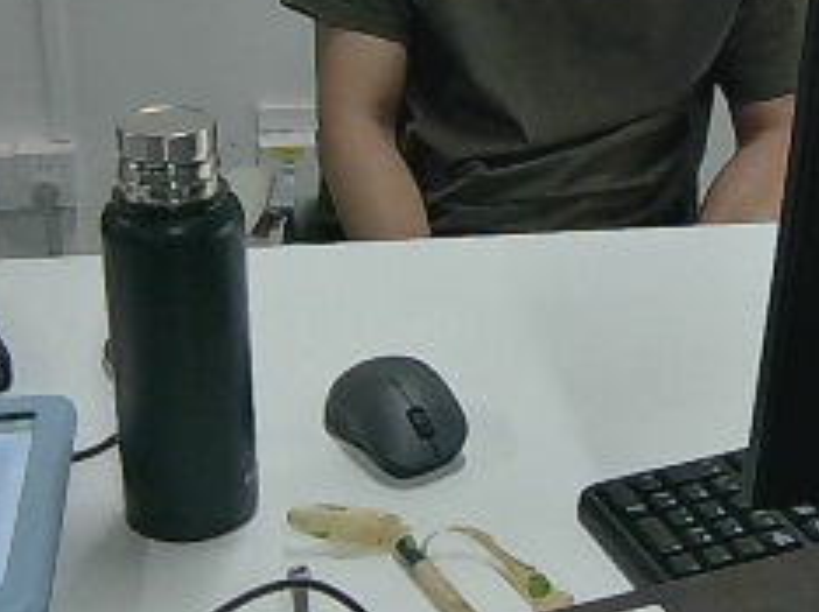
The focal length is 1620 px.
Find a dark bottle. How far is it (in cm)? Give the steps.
Location: (176, 232)
Opposite edges: (165, 106), (190, 539)
Size in the image = √((190 − 165)² + (539 − 106)²) = 434 px
Actual size ≈ 23.1 cm
Depth = focal length × actual size / size in the image = 1620 × 23.1 / 434 = 86.2 cm
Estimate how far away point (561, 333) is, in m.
1.09
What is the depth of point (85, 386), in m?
1.00
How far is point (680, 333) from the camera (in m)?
1.10
